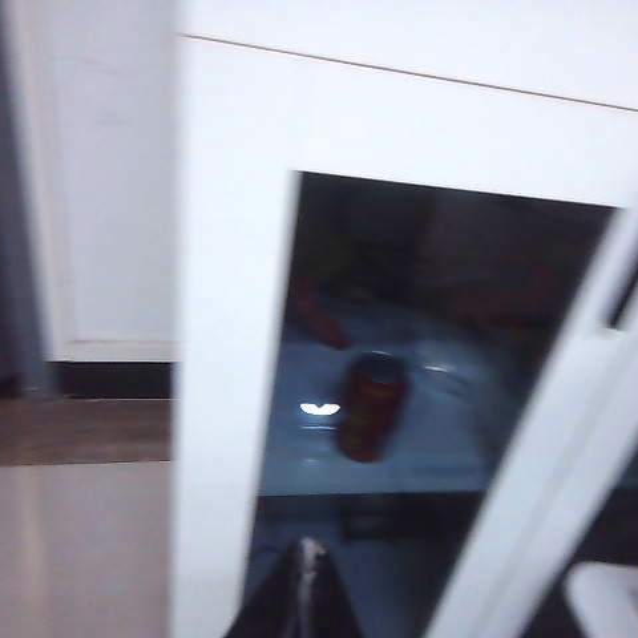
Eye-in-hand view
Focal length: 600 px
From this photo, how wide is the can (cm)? 6.2
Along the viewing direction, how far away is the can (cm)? 60.4
